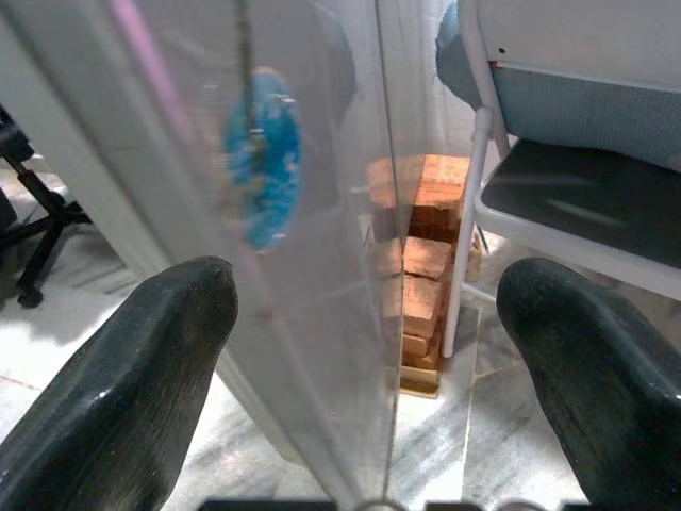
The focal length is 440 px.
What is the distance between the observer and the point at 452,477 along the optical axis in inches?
29.70

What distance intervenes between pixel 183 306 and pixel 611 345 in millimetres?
69

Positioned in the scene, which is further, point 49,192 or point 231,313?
point 49,192

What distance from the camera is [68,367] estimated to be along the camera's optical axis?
0.06 m

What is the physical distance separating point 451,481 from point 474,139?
577mm

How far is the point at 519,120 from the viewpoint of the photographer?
24.67 inches

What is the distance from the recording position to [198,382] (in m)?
0.08

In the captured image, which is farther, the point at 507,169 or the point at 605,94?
the point at 507,169

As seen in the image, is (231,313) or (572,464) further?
(231,313)

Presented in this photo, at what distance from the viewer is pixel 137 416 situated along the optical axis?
6.0 cm

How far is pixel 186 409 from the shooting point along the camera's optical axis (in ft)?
0.25

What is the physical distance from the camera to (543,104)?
565 millimetres

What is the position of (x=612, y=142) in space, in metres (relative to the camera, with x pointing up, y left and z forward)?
(0.155, -0.367, 0.581)

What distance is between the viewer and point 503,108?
0.61 m

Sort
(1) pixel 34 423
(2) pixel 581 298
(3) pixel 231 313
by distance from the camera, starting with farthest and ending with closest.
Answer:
(3) pixel 231 313
(2) pixel 581 298
(1) pixel 34 423

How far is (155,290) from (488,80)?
58.3 centimetres

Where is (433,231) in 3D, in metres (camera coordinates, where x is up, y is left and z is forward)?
(0.054, -0.205, 0.975)

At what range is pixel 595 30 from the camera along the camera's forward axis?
16.24 inches

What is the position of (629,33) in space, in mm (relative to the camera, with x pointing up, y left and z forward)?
(207, -267, 397)

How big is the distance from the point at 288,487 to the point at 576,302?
32.63 inches

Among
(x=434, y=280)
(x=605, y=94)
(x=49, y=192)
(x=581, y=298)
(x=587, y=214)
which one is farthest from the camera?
(x=49, y=192)

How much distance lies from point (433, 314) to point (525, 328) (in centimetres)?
70.6
